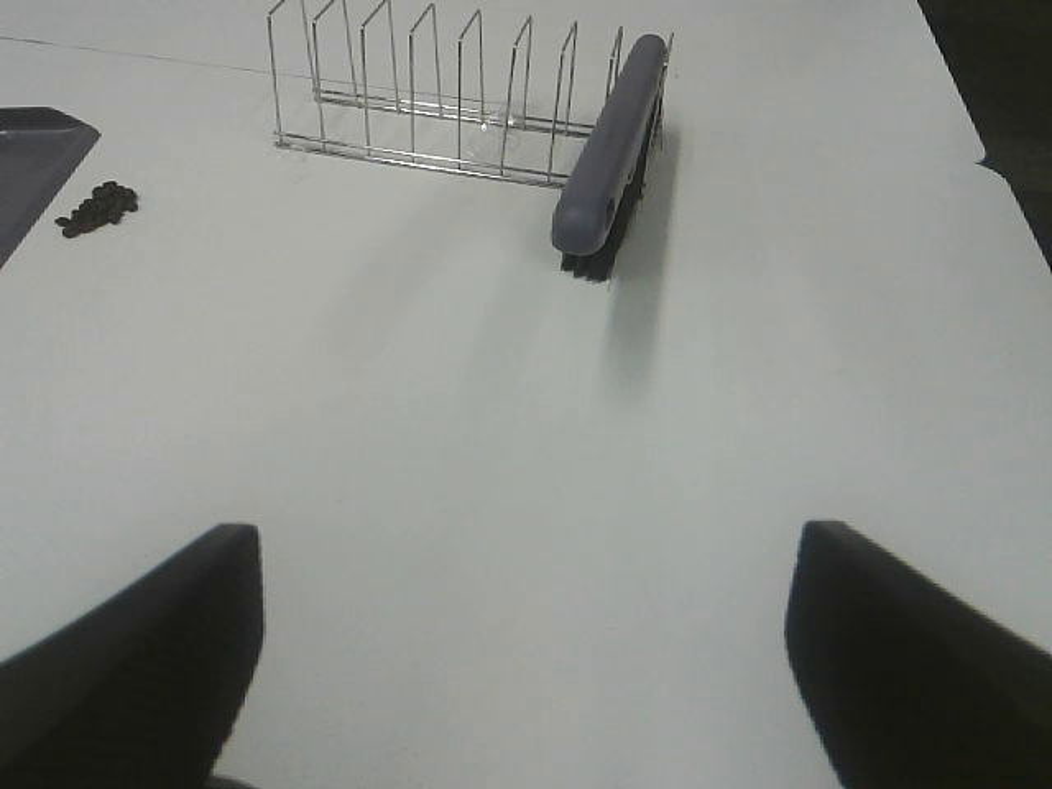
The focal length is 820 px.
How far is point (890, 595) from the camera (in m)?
0.095
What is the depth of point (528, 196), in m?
0.637
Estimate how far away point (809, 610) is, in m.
0.114
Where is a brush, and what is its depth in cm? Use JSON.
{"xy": [609, 156], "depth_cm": 46.4}
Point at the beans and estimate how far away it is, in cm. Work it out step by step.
Pixel: (101, 206)
Edge pixels: (62, 234), (131, 189)
Size in the image = sqrt((131 - 62)**2 + (234 - 189)**2) = 82 px
Actual size ~ 5.9 cm
Distance = focal length * actual size / size in the image = 820 * 5.9 / 82 = 59.0 cm
